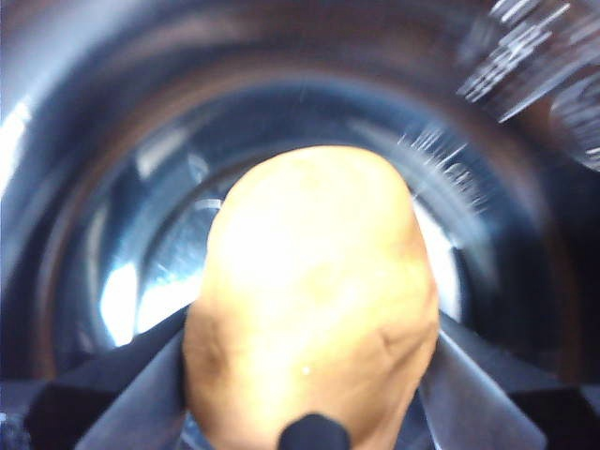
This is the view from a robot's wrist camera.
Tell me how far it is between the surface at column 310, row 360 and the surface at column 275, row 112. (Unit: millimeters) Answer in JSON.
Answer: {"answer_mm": 102}
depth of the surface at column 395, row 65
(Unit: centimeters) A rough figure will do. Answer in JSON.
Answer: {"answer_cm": 14}
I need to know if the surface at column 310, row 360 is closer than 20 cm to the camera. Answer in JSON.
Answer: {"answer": true}
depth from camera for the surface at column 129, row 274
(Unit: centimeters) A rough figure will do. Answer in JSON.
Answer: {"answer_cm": 17}
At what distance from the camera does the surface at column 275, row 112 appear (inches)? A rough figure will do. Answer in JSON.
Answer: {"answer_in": 6}
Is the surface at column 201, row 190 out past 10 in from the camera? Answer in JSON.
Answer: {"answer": false}
